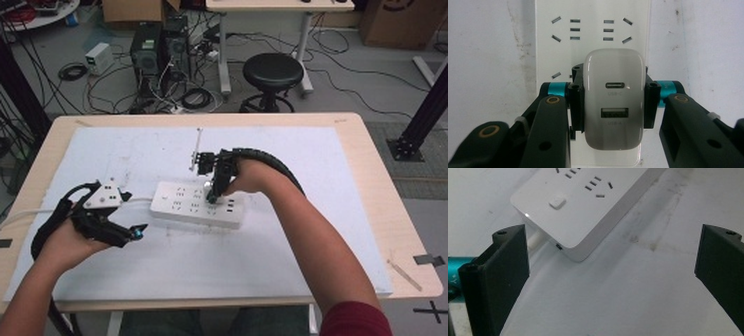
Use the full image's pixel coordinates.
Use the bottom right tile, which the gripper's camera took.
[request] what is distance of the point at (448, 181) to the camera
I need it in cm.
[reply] It's about 27.5 cm away.
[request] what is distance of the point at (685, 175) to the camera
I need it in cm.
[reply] It's about 22.3 cm away.
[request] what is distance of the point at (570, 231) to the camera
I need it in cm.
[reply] It's about 18.4 cm away.
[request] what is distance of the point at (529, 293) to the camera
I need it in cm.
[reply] It's about 20.0 cm away.
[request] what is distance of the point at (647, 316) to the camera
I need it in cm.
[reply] It's about 17.8 cm away.
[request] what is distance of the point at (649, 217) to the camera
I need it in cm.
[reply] It's about 21.1 cm away.
